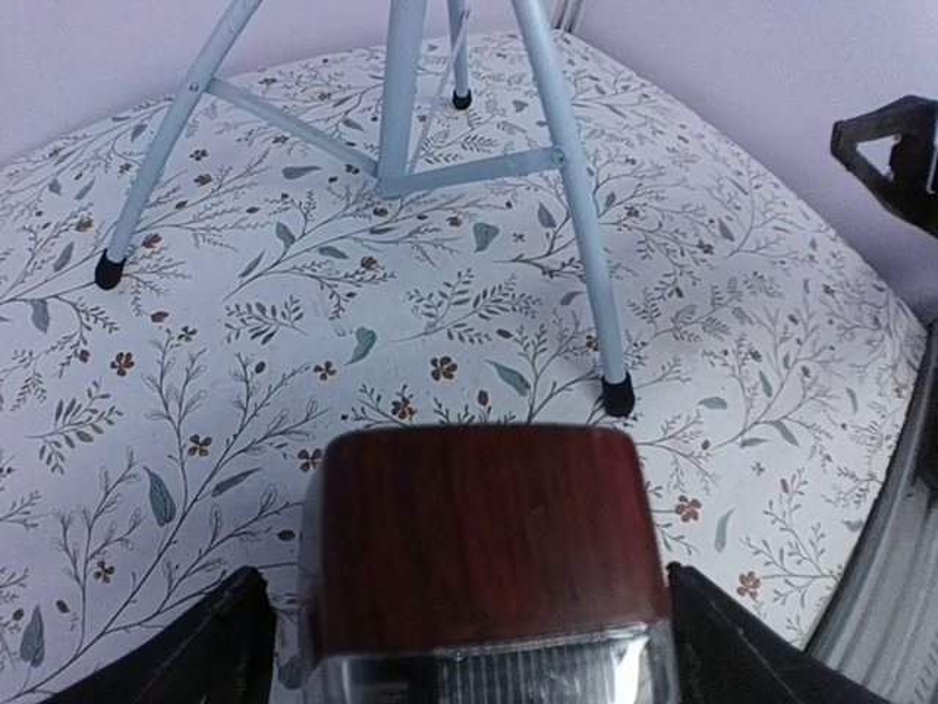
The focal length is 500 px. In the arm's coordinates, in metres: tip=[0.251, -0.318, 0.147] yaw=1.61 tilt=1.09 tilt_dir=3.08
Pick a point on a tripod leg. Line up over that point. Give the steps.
Tripod leg: pixel (535, 28)
Where the gripper would land: (466, 598)
Error right in the picture ≈ 0.022 m
Error up in the picture ≈ 0.203 m
Picture right, in the arm's axes = (cos(yaw), sin(yaw)) = (cos(1.61), sin(1.61)) = (-0.039, 0.999)
Picture up, in the arm's axes = (-sin(yaw), cos(yaw)) = (-0.999, -0.039)
Move = error right × picture right + error up × picture up = 0.022 × (-0.039, 0.999) + 0.203 × (-0.999, -0.039) = (-0.204, 0.014) m
Goal = tip + move = (0.251, -0.318) + (-0.204, 0.014) = (0.047, -0.304) m
Length of the move = √((-0.204)² + 0.014²) = 0.204 m
Lined up already (within 0.02 m)? 0.204 ≥ 0.02, so no
